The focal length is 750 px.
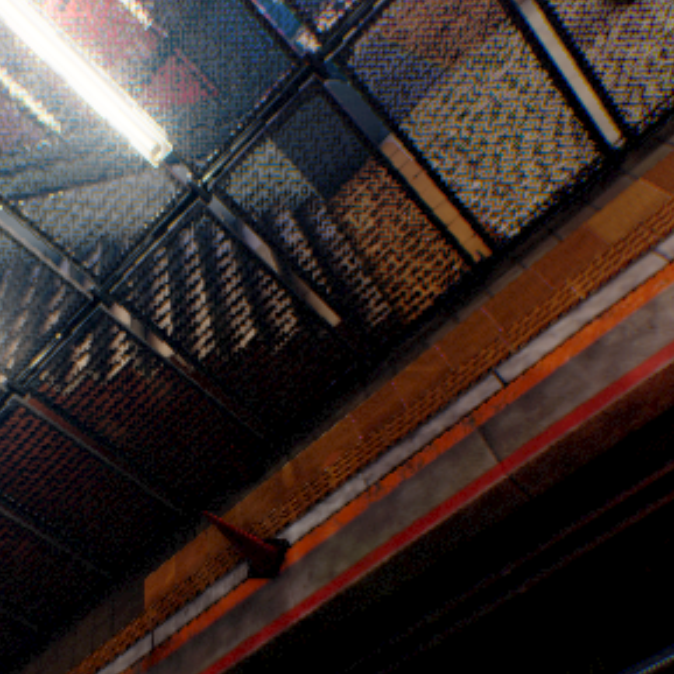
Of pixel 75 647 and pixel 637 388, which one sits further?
pixel 75 647

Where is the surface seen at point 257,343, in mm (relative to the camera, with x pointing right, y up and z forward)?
(-817, -97, 7495)

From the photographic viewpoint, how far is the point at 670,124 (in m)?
7.27

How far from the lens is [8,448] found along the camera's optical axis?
23.2ft

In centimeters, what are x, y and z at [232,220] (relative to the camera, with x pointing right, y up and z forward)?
(-157, 160, 1102)

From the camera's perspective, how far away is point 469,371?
6.71 metres

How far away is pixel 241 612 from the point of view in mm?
6491

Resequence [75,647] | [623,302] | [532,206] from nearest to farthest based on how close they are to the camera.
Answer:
1. [623,302]
2. [532,206]
3. [75,647]

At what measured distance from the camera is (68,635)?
26.8 feet

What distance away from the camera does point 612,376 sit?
18.9ft

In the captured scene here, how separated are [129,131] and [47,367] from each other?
2.30 metres

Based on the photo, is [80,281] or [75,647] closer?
[75,647]

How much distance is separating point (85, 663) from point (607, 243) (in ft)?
21.3

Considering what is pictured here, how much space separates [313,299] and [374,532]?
2983 millimetres

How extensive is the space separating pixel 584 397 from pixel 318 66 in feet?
10.6

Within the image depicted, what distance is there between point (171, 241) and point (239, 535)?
2.68 m

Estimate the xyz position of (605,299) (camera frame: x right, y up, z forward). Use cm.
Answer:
(193, 21, 631)

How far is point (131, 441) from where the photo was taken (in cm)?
735

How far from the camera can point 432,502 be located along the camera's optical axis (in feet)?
19.6

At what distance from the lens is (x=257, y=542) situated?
658cm

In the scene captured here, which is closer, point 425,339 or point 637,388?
point 637,388

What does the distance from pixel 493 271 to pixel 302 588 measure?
3.40 m

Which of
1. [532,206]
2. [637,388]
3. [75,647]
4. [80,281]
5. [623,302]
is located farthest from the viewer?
[80,281]
